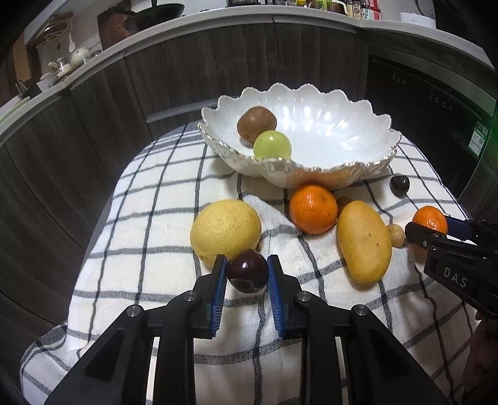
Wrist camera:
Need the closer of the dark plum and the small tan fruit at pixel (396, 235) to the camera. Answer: the dark plum
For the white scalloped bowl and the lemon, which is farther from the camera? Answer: the white scalloped bowl
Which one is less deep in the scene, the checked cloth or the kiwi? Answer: the checked cloth
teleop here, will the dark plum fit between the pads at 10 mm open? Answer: nope
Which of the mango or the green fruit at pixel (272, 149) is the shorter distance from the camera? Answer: the mango
